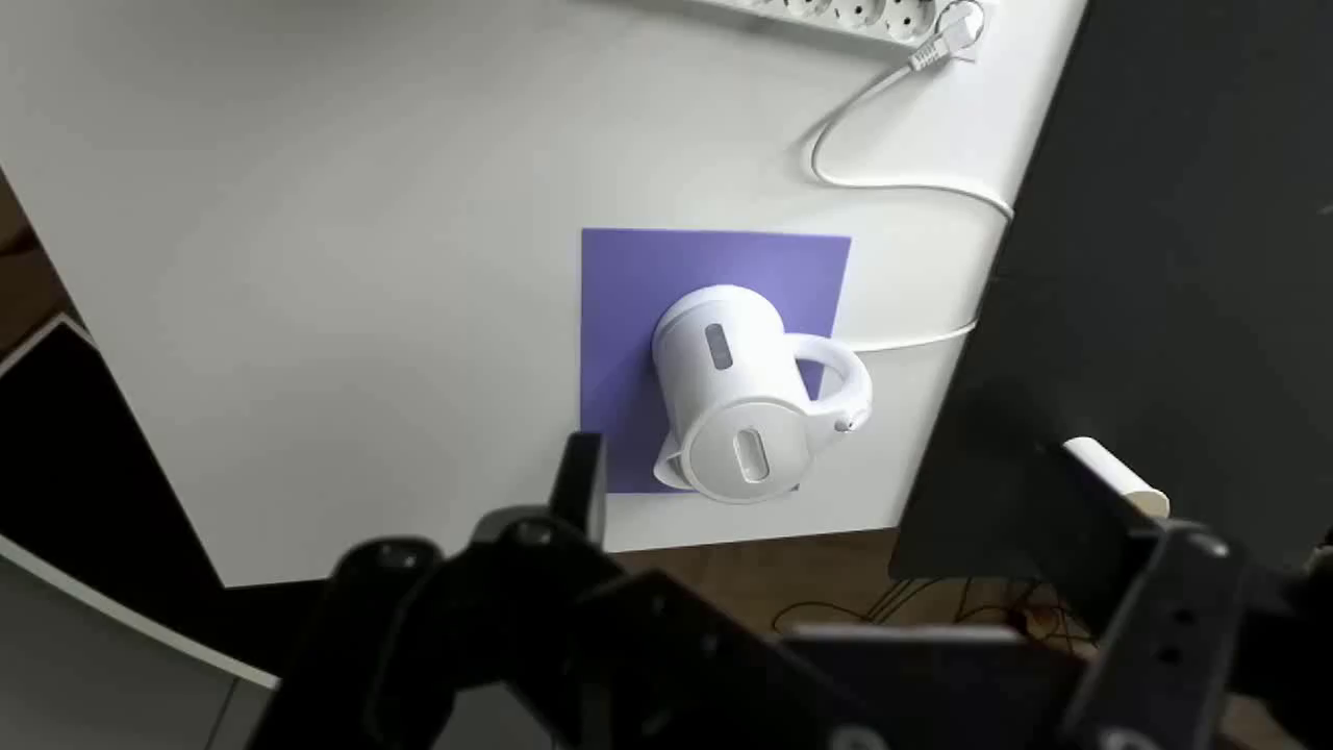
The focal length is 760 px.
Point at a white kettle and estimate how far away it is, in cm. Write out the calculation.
Position in the image: (752, 430)
Edge pixels: (663, 394), (871, 394)
Apparent span = 871 - 663 = 208 px
Real span: about 19.3 cm
Distance = focal length * real span / apparent span = 760 * 19.3 / 208 = 70.5 cm
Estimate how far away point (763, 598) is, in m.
2.343
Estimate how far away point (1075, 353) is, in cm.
83.9
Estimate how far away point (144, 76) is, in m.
0.598
